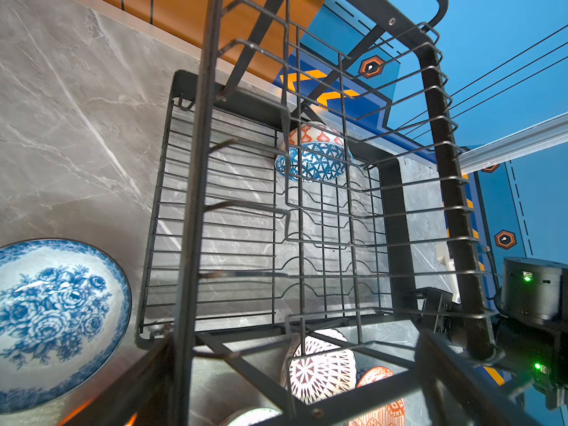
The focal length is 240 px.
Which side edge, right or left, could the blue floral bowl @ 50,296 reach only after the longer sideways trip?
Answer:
Right.
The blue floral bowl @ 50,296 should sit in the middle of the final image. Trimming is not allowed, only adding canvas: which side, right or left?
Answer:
Left.
